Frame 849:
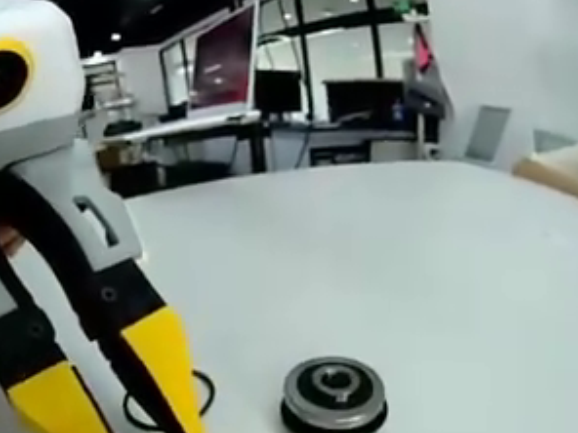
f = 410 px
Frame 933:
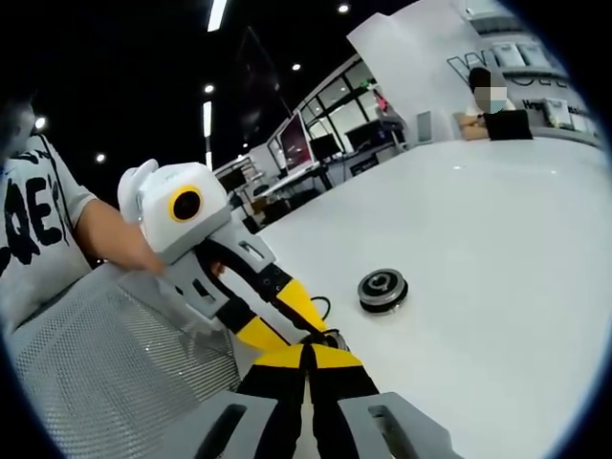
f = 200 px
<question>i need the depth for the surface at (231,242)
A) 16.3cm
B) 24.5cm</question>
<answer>A</answer>
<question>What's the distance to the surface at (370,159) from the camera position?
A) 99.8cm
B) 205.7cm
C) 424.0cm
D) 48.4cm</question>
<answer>B</answer>
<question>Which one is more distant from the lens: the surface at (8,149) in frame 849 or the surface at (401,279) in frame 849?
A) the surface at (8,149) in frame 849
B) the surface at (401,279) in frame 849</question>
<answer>B</answer>
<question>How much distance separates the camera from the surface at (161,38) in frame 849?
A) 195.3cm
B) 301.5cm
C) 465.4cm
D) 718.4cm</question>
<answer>C</answer>
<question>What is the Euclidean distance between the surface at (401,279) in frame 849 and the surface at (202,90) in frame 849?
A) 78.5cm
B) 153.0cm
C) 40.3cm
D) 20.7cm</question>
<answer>A</answer>
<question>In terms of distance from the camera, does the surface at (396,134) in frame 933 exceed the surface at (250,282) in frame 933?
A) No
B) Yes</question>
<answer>B</answer>
